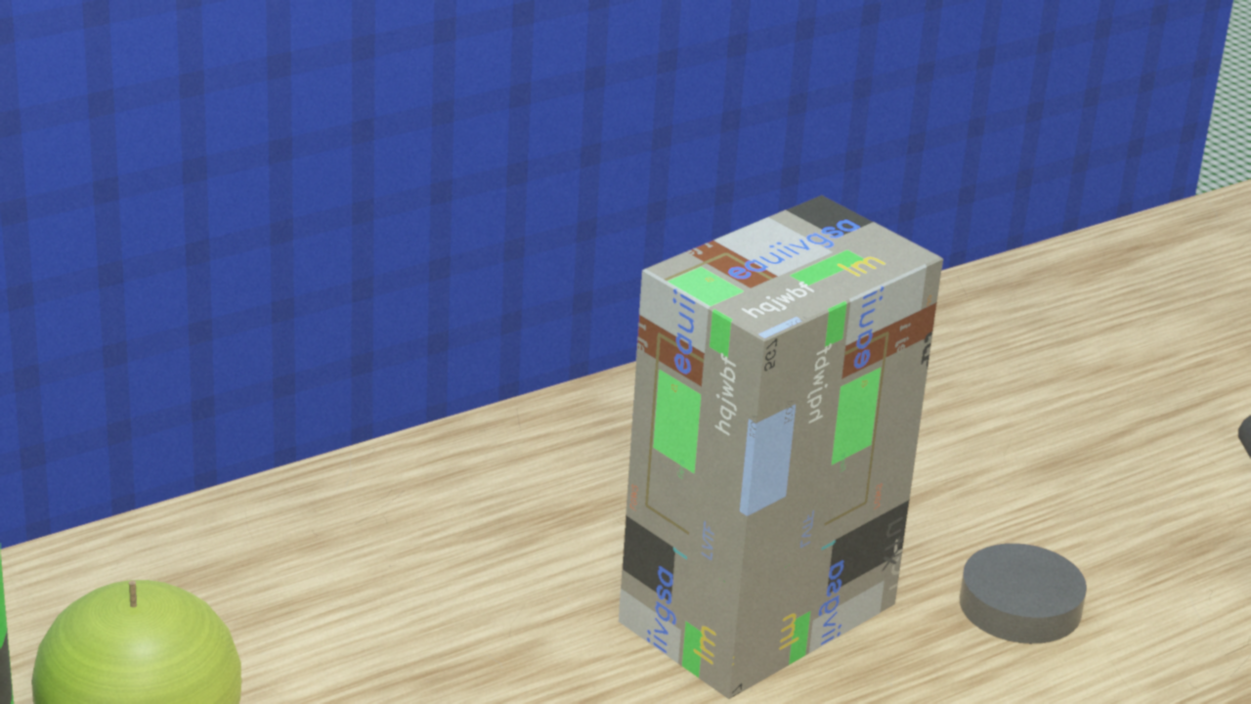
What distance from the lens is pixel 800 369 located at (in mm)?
935

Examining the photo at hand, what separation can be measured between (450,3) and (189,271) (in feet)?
0.647

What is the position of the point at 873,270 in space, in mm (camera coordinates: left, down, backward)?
(-91, -30, -958)

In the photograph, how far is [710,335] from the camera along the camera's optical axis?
0.933 m

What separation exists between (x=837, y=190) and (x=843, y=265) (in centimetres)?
65.0

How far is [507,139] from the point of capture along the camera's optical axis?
1.440 metres

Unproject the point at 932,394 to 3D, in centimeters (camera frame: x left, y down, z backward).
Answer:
(-14.1, 2.0, -119.4)

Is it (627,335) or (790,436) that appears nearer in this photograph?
(790,436)

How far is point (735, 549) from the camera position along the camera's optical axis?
0.963 metres

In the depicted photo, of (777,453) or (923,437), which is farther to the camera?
(923,437)

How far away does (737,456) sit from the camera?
0.944m

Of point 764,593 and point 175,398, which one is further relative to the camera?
point 175,398

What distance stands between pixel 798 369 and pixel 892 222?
725mm

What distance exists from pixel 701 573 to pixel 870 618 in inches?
3.79

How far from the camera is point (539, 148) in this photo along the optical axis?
4.774 ft

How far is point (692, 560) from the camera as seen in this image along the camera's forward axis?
3.232 ft

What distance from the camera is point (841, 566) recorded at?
101.3 centimetres
